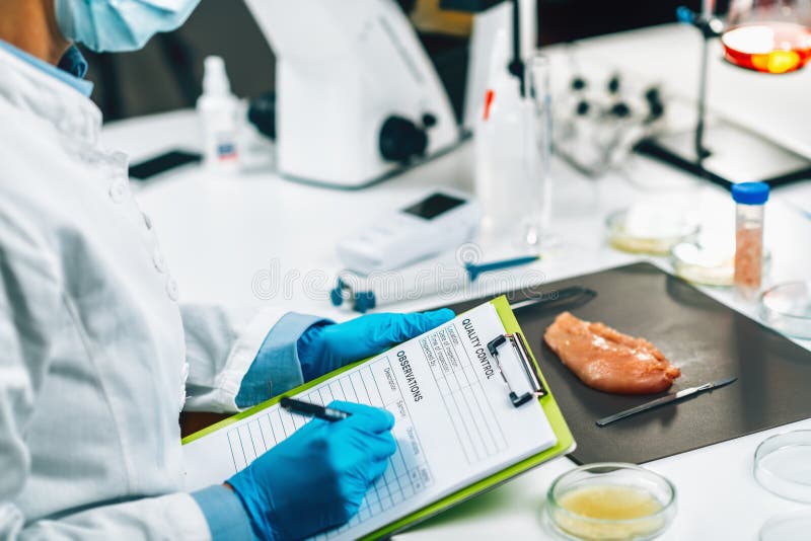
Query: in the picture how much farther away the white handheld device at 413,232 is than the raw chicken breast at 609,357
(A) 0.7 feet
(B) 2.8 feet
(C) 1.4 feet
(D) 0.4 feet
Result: A
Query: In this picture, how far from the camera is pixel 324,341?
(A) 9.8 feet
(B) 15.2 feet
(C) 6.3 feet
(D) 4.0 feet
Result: D
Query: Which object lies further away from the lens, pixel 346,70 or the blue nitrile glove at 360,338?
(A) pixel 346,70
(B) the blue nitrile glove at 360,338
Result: A
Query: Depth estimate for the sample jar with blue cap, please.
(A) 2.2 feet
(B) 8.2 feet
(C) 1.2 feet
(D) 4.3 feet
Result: D
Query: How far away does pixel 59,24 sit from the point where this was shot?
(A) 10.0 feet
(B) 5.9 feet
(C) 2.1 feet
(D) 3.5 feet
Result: D
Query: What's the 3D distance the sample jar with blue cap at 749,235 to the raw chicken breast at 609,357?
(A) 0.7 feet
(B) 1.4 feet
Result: A
